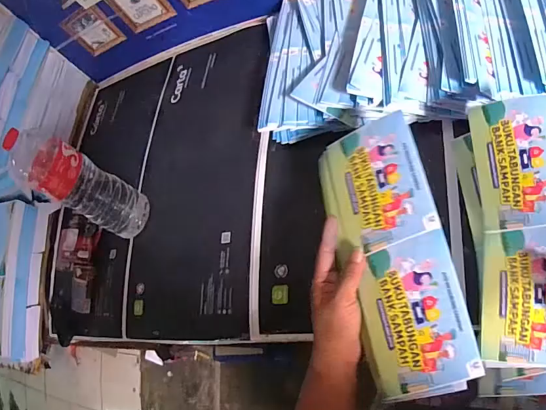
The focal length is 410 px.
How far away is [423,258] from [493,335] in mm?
106

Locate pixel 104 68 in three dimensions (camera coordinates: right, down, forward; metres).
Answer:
(-0.468, -0.361, 0.959)

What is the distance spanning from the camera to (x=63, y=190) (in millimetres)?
572

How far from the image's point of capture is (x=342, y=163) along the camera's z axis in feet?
1.572

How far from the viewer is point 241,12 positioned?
787mm

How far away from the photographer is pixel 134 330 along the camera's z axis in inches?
26.31

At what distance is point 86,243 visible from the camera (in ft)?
2.508

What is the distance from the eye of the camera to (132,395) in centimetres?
163.3

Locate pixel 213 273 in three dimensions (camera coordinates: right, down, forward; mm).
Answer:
(-94, 101, 618)

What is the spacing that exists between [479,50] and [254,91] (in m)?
0.391

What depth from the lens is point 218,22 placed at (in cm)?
82.3

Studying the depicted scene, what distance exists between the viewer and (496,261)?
1.244 ft

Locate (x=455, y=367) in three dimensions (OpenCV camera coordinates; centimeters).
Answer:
(16.6, 15.3, 32.8)

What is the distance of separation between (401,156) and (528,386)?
286 mm

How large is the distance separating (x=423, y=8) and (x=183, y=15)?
50.7cm

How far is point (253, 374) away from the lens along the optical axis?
1.371 m
